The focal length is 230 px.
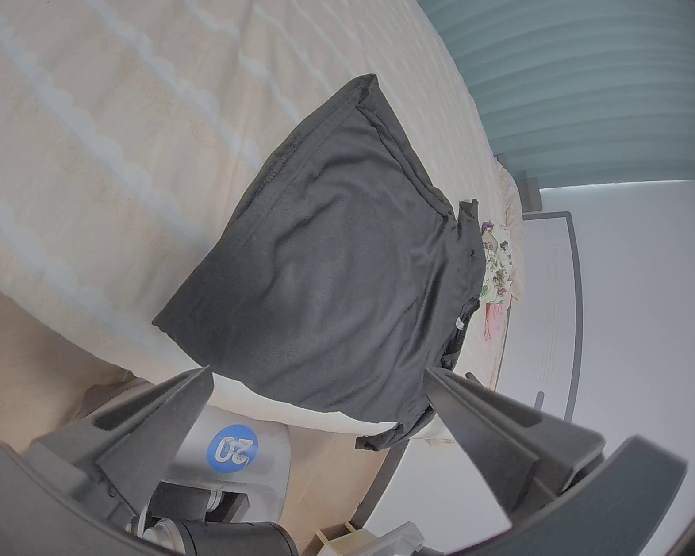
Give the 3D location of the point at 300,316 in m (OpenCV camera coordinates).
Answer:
(-0.040, 0.033, 0.190)

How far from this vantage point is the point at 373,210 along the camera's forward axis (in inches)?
10.68

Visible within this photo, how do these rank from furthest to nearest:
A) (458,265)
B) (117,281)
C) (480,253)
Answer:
(480,253), (458,265), (117,281)

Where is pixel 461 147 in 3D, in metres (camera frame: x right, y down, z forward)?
(0.359, -0.385, 0.606)

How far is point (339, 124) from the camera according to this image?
225 millimetres

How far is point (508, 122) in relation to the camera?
1190mm

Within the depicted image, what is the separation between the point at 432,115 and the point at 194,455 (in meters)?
0.787

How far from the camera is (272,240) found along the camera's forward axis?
0.169 meters

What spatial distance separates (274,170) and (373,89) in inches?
7.61

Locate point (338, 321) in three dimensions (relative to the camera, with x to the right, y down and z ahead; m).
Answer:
(-0.008, 0.043, 0.227)

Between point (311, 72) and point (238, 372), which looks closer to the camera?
point (238, 372)

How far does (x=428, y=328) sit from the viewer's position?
383 millimetres

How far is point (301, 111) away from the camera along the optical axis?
19.0cm

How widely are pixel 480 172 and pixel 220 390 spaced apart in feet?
3.321

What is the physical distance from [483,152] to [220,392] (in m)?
1.204

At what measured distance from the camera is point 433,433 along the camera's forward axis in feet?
1.668

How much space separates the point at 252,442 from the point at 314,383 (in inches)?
10.69

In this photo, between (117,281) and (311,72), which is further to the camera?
(311,72)

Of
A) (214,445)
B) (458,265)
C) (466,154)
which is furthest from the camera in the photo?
(466,154)

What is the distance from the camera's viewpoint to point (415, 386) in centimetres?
36.6

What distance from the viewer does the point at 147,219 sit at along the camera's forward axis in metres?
0.107

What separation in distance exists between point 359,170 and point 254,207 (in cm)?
14.6

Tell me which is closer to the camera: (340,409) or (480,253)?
(340,409)
